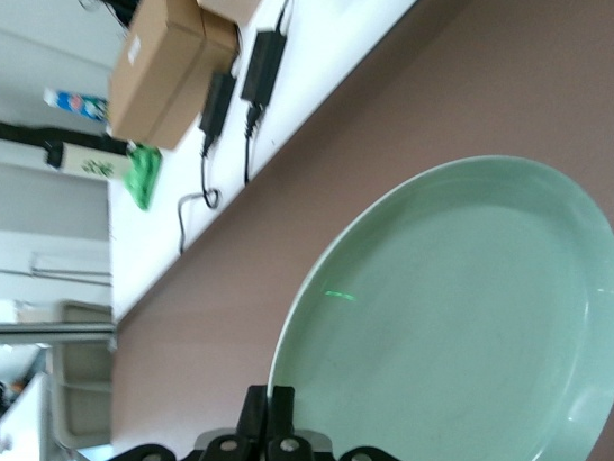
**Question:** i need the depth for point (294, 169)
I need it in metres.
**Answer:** 0.585 m

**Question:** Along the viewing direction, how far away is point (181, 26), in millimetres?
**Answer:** 705 mm

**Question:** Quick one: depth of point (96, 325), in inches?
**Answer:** 43.8 in

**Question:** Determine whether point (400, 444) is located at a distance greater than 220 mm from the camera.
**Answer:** no

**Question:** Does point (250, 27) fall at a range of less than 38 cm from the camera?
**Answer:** no

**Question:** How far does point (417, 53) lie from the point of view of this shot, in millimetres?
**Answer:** 446 mm

